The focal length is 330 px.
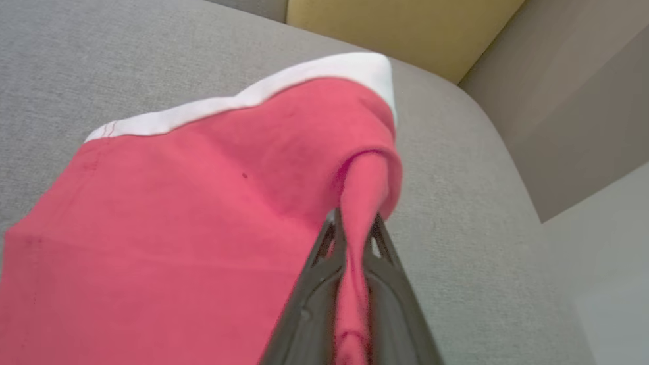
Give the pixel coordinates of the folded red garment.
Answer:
[188, 222]

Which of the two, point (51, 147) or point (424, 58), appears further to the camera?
point (424, 58)

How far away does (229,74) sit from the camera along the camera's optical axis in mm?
295

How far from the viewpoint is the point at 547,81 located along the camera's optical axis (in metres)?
0.373

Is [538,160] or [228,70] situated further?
[538,160]

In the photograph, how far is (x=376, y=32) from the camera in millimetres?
450

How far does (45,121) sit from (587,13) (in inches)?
19.53

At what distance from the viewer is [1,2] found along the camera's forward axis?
0.262 metres

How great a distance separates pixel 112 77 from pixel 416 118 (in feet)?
0.946

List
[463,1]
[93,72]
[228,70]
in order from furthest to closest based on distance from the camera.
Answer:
[463,1] > [228,70] > [93,72]

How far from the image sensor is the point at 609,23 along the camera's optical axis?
0.303m

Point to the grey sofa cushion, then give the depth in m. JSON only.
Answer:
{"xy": [24, 25], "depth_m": 0.256}

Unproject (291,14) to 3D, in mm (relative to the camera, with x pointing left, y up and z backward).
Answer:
(45, 234, -448)

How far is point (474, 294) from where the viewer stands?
0.249m

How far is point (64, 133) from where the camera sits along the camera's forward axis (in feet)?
0.696

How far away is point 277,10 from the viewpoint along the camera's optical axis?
0.471 m

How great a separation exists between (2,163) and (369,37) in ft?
1.354

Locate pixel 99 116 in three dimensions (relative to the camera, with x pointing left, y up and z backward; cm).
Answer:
(15.2, 4.5, -22.8)
